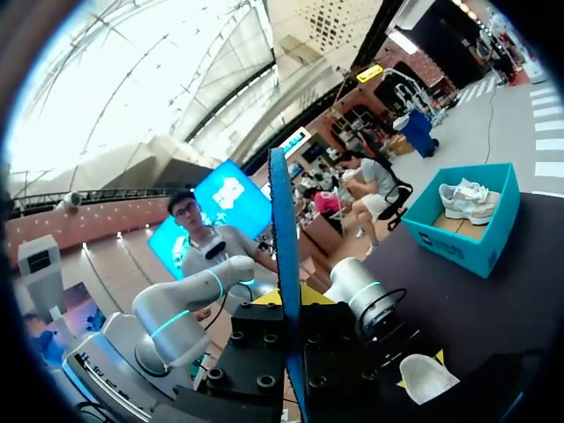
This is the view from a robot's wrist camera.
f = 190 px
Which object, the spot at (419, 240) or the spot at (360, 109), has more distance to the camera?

spot at (360, 109)

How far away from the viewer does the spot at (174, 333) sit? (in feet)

0.9

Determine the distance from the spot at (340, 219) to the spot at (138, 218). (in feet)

12.7

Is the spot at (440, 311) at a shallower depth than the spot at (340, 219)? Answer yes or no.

yes

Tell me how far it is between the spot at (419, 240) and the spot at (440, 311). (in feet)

1.0

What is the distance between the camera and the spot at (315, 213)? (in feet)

10.8

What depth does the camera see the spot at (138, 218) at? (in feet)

8.5

